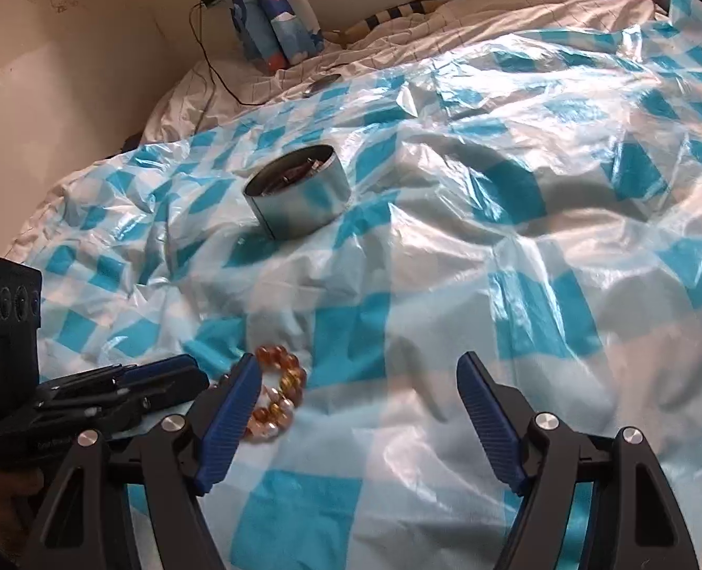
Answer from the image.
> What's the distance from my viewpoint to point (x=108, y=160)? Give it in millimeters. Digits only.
504
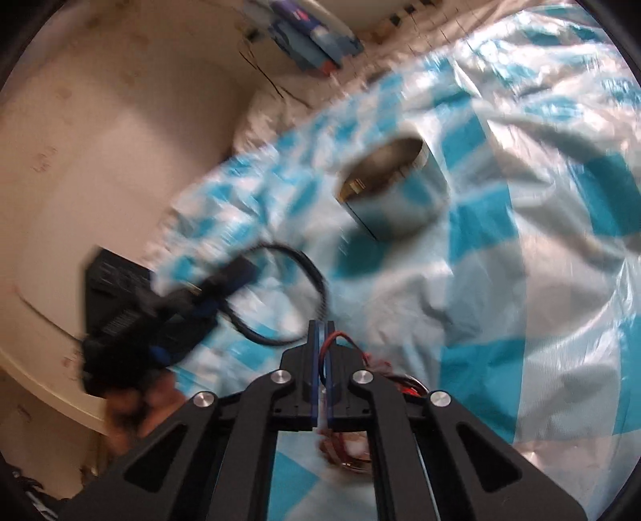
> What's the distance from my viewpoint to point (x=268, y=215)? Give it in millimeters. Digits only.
384
